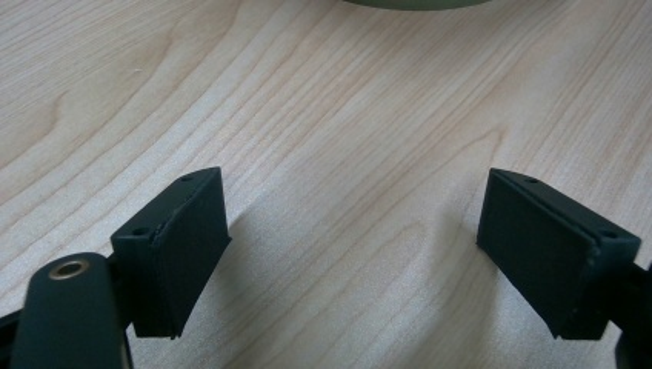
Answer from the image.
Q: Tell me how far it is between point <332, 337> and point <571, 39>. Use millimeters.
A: approx. 154 mm
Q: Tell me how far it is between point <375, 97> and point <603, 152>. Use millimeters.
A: approx. 82 mm
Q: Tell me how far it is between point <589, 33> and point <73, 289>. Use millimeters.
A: approx. 196 mm
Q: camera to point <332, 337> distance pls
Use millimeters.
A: approx. 89 mm
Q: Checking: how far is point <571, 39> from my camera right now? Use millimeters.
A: approx. 140 mm
